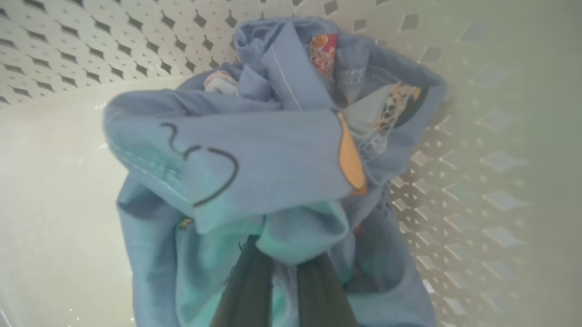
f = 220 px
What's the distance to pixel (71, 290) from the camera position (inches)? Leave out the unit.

5.4

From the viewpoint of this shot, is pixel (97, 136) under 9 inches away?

yes

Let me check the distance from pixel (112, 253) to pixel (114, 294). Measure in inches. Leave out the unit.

1.2

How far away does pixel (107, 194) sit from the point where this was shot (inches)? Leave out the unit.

5.3

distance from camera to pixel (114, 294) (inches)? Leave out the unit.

5.7

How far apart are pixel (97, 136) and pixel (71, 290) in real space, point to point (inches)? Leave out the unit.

4.2

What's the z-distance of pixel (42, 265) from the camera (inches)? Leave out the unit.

5.1

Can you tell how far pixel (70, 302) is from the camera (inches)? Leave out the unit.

5.5

